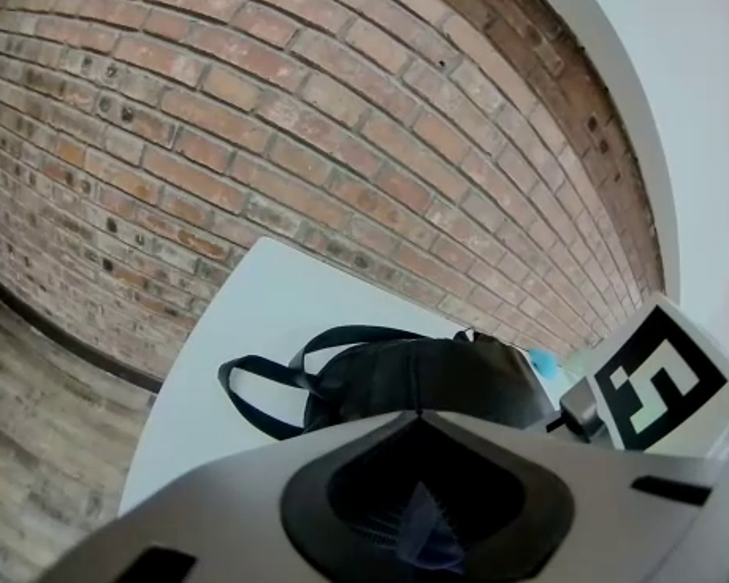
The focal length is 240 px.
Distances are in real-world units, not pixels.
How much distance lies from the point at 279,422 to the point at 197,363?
0.100m

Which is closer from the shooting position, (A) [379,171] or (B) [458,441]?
(B) [458,441]

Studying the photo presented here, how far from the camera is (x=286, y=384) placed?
0.251 m

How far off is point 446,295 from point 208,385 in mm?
524

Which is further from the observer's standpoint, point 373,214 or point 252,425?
point 373,214

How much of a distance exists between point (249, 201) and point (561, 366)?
1.321 metres

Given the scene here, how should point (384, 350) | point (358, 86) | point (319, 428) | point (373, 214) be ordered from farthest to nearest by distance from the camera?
point (373, 214), point (358, 86), point (384, 350), point (319, 428)

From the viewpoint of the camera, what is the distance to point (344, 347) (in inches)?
13.08

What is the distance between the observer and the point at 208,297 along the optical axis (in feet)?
1.778

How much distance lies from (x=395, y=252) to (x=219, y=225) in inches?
14.41

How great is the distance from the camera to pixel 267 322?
1.016 ft

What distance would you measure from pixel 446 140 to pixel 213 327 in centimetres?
47.0

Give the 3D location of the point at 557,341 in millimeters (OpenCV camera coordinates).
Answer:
(766, 204, 753)

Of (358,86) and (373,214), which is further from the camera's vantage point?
(373,214)

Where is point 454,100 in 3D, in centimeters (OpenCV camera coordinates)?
(14.5, -34.9, 34.5)

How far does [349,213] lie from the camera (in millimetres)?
459

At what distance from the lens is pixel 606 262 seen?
1.813 feet

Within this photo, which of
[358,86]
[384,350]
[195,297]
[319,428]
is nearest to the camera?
[319,428]

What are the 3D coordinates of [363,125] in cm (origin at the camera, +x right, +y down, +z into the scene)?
(-1.1, -28.7, 37.3)

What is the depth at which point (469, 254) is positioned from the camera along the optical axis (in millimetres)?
521

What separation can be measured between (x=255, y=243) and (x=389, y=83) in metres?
0.364

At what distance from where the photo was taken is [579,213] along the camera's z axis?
0.461 m

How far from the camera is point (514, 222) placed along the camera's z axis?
0.478 m
